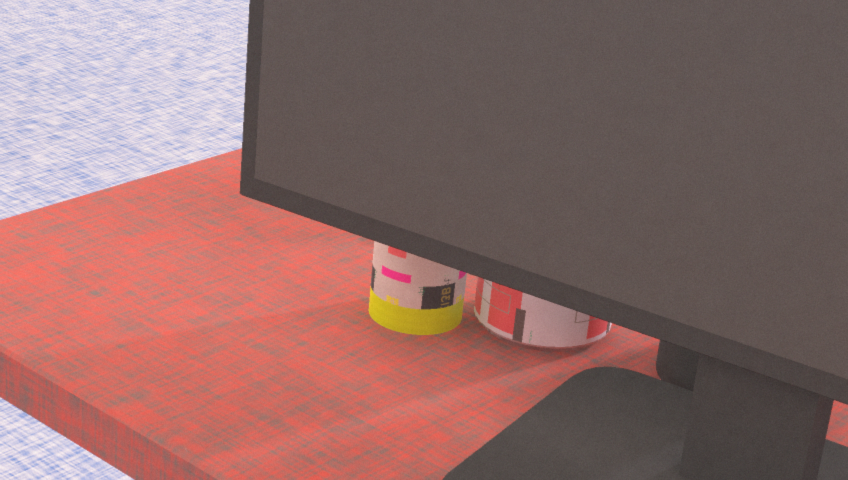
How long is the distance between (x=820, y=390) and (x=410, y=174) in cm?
20.9

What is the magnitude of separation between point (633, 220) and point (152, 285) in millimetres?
303

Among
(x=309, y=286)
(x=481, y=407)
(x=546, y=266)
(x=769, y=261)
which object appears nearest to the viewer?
(x=769, y=261)

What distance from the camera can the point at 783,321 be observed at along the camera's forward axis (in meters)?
0.707

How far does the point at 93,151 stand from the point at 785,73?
2683 millimetres

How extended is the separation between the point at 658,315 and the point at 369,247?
0.286 m

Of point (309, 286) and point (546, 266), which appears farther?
point (309, 286)

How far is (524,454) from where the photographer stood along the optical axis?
2.539ft

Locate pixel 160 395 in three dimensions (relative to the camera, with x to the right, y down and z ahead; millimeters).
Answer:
(-125, 74, 813)

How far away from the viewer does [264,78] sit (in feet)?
2.678

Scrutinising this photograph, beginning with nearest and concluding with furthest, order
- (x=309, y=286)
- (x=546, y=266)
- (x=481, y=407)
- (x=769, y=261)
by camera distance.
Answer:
(x=769, y=261)
(x=546, y=266)
(x=481, y=407)
(x=309, y=286)

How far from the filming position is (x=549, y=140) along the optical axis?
2.433ft

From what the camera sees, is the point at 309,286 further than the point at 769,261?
Yes

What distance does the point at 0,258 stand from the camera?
93.3 centimetres

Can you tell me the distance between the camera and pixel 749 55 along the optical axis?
0.680 meters

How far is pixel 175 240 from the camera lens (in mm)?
975

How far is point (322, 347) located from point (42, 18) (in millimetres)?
3252

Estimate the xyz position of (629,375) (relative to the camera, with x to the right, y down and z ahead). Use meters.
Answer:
(0.102, 0.068, 0.853)

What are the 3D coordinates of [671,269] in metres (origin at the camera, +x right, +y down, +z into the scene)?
(0.105, 0.013, 0.728)

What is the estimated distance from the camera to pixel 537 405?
817 millimetres

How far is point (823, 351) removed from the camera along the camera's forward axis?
701mm

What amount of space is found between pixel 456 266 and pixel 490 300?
0.107 meters
